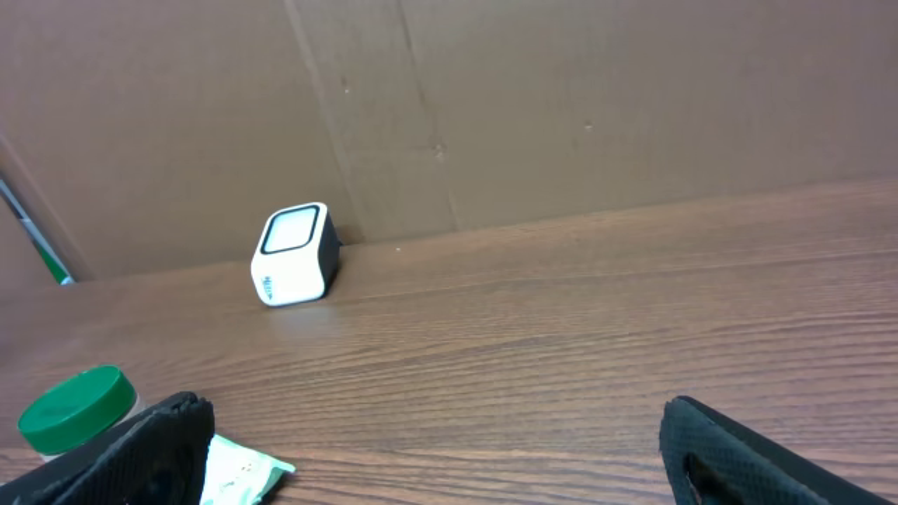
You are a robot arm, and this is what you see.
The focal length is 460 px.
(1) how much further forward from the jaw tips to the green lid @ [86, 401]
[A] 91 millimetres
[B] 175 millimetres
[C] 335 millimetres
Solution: [B]
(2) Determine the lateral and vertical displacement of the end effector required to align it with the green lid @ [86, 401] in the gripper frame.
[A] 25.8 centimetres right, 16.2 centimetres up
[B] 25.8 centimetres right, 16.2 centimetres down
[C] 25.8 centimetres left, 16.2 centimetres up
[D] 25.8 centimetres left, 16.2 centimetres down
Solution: [D]
